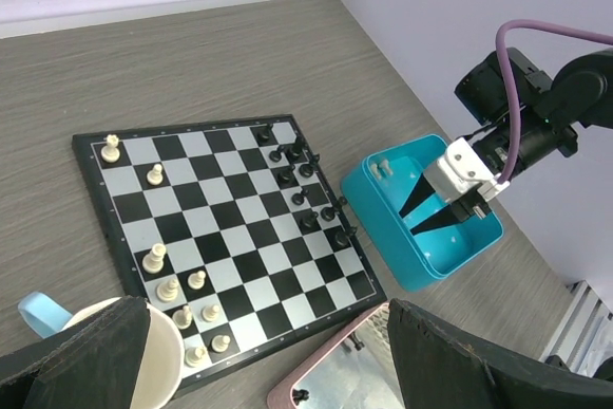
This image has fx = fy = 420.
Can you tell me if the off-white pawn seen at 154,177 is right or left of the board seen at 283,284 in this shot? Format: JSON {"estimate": "left"}
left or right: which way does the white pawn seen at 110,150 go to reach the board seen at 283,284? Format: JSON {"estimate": "right"}
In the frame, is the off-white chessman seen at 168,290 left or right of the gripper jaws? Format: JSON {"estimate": "left"}
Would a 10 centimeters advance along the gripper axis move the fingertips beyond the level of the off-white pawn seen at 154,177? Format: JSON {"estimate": false}
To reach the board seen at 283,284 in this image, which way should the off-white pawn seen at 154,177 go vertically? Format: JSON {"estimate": "down"}
